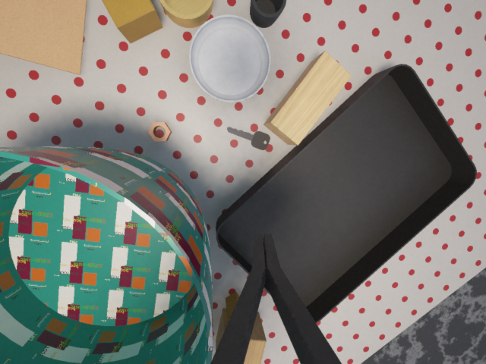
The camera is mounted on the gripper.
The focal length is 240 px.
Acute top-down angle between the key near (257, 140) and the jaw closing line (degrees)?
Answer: 21 degrees
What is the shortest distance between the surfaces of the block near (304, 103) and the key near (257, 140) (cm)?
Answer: 0.5 cm
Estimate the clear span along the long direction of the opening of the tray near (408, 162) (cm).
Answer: 27.1 cm
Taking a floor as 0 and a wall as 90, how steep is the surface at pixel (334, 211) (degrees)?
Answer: 0 degrees
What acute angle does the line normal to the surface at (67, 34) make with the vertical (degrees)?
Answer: 26 degrees
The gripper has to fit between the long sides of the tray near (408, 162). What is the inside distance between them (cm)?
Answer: 16.8 cm
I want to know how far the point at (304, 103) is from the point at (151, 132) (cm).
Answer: 15.7 cm
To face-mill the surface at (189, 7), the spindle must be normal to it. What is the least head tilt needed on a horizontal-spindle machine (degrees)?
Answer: 90 degrees
